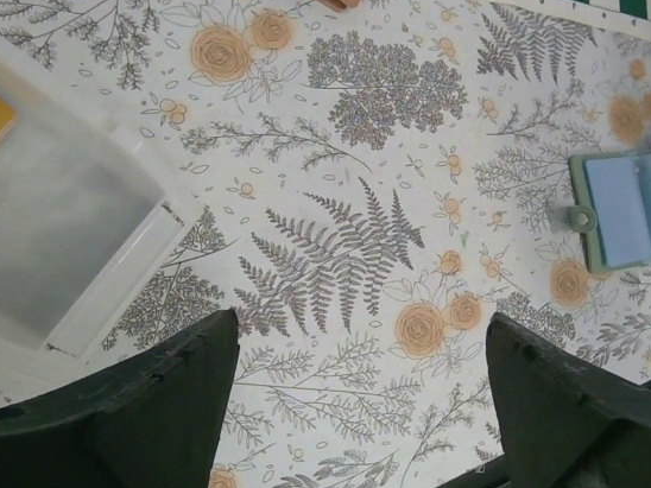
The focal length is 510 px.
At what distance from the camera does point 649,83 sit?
470 mm

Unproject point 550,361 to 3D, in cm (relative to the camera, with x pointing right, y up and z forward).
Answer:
(4.5, -2.4, 9.9)

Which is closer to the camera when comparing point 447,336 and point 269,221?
point 269,221

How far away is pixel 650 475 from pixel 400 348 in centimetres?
31.1

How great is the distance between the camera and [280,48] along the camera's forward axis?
1.199 feet

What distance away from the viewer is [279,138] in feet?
1.172

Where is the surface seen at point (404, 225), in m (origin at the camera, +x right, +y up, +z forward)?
(0.059, 0.014, 0.378)

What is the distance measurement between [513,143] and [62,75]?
0.329m

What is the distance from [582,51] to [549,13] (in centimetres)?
4.7

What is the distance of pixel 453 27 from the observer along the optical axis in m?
0.410

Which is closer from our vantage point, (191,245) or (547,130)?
(191,245)

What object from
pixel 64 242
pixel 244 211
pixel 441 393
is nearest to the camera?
pixel 64 242

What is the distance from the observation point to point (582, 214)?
0.418 meters

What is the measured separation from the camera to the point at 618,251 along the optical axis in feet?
1.382

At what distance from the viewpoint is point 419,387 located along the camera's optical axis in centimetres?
36.6

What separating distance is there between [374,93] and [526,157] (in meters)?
0.142

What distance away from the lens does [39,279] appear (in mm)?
303

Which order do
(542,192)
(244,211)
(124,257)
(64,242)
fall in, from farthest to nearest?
(542,192) → (244,211) → (64,242) → (124,257)

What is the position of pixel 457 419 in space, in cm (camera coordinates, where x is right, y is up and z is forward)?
(10.0, -13.2, 37.2)

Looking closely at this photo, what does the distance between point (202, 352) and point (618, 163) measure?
439 millimetres

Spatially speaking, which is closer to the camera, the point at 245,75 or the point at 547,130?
the point at 245,75

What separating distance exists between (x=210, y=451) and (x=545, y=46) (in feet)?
1.455

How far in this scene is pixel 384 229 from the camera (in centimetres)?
37.2
